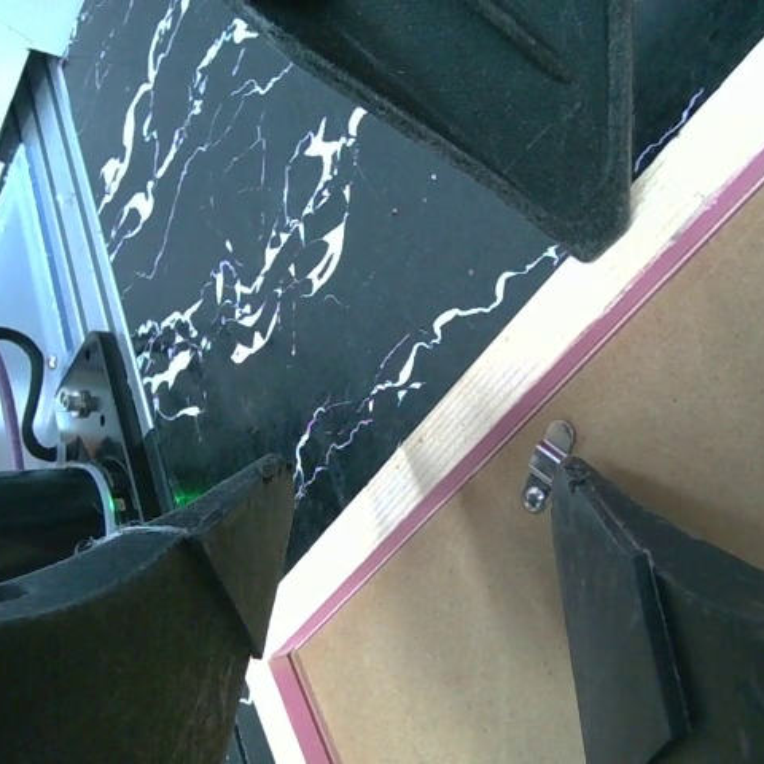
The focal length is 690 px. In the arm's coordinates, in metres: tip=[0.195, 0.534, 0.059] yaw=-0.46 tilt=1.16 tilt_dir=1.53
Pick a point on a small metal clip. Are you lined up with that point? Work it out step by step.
Small metal clip: at (562, 430)
Spot straight below the gripper: (493, 470)
Offset right in the picture ~ 0.021 m
Offset up in the picture ~ 0.009 m
Picture right, in the arm's axes = (cos(yaw), sin(yaw)) = (cos(-0.46), sin(-0.46)) = (0.896, -0.444)
Picture up, in the arm's axes = (-sin(yaw), cos(yaw)) = (0.444, 0.896)
Move = offset right * picture right + offset up * picture up = 0.021 * (0.896, -0.444) + 0.009 * (0.444, 0.896) = (0.023, -0.001) m
Target = tip + move = (0.195, 0.534) + (0.023, -0.001) = (0.218, 0.533) m
Length of the move = sqrt(0.023**2 + (-0.001)**2) = 0.023 m
Lined up (within 0.02 m)? 0.023 >= 0.02, so no
